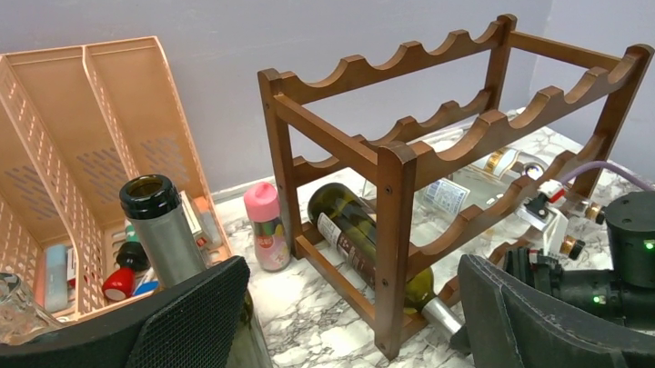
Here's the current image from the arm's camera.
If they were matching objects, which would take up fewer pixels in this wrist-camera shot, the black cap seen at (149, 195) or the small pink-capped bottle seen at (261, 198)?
The small pink-capped bottle
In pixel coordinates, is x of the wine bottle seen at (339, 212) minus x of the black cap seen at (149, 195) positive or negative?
Positive
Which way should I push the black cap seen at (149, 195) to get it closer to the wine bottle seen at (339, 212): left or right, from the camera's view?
Right
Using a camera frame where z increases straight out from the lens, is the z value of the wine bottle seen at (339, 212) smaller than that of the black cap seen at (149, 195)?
No
